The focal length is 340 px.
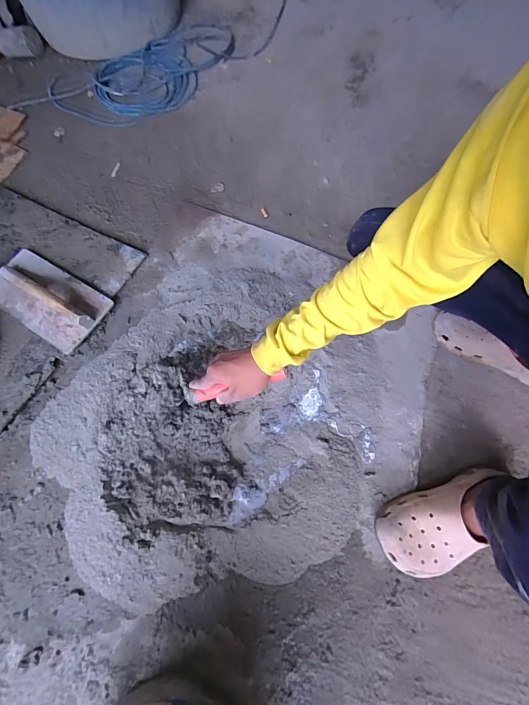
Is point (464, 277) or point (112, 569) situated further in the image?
point (112, 569)

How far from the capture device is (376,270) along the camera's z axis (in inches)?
16.06

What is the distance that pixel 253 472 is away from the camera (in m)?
0.65

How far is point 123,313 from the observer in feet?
2.58

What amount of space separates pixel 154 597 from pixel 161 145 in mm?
1079

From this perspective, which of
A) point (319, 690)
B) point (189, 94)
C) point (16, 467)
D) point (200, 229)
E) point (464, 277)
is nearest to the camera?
point (464, 277)

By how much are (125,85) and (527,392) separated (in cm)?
139.6

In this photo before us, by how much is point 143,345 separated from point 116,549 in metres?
0.36

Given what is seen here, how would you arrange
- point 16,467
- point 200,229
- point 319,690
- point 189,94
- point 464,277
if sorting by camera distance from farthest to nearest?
point 189,94
point 200,229
point 16,467
point 319,690
point 464,277

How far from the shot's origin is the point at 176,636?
588 mm

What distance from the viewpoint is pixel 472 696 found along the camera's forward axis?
546 mm

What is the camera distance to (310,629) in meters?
0.58

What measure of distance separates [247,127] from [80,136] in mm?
508

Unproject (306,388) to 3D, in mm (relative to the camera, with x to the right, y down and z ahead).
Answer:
(84, 66, 677)

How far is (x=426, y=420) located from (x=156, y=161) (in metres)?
0.97

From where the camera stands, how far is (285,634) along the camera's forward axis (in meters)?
0.58

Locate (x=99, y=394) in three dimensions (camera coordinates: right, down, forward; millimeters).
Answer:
(-327, 78, 688)

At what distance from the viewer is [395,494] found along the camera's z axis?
0.63 metres

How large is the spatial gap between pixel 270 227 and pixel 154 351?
0.43m

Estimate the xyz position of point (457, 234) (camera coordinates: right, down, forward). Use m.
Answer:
(0.179, -0.110, 0.300)

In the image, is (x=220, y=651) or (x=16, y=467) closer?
(x=220, y=651)

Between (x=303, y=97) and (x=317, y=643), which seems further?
(x=303, y=97)

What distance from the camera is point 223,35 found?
3.515 ft
